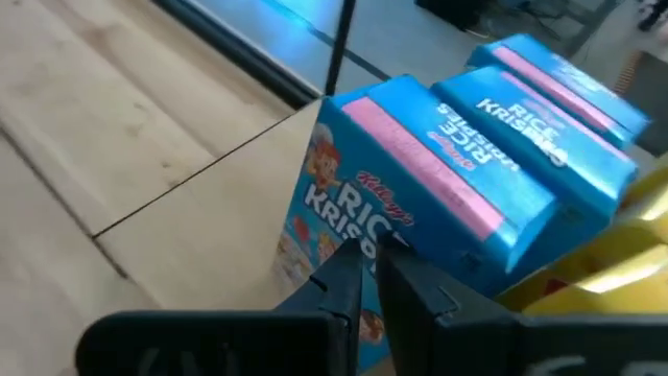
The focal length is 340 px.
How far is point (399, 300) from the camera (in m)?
0.079
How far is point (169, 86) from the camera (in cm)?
32.9
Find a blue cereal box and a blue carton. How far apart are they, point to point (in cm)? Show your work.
Blue cereal box: pixel (518, 53), depth ≈ 13.3 cm
Blue carton: pixel (565, 155), depth ≈ 10.4 cm
Offset in the image plane ≈ 4.3 cm
Depth offset = 13.3 − 10.4 = 2.9 cm
Straight-line distance = √(offset in the image plane² + depth offset²) = √(4.3² + 2.9²) = 5.2 cm
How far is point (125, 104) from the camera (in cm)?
30.4
